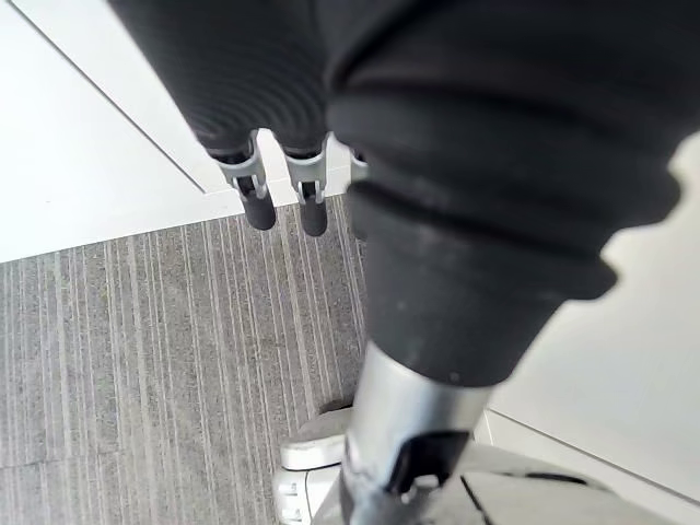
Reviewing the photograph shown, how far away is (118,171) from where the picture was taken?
469 millimetres

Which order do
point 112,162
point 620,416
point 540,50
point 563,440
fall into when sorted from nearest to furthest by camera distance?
point 540,50, point 620,416, point 563,440, point 112,162

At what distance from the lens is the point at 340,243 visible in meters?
0.633

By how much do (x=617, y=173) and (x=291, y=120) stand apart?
77mm

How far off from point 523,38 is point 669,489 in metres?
0.250

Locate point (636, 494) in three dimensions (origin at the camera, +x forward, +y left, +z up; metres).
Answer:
(0.199, -0.169, -0.138)

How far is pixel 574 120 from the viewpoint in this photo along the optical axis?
0.147 ft

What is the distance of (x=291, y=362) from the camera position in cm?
59.5

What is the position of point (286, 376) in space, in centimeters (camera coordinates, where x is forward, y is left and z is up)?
(59.1, 13.3, -19.0)

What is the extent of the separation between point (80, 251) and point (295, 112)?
78.6cm

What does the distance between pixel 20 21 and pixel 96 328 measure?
53.2cm

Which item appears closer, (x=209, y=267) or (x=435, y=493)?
(x=435, y=493)

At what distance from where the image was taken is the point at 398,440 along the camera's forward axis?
0.059m

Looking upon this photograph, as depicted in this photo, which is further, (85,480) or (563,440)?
(85,480)

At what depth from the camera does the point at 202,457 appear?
0.570 metres

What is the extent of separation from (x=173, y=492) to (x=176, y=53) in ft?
2.317

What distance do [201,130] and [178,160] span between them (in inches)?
17.18

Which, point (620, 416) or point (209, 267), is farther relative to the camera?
point (209, 267)

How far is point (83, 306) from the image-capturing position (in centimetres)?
63.5

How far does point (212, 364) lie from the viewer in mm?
602

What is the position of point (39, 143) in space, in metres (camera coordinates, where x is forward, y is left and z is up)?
(0.390, 0.383, 0.151)

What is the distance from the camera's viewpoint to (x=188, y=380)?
599mm

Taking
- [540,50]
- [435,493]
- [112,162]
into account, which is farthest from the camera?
[112,162]
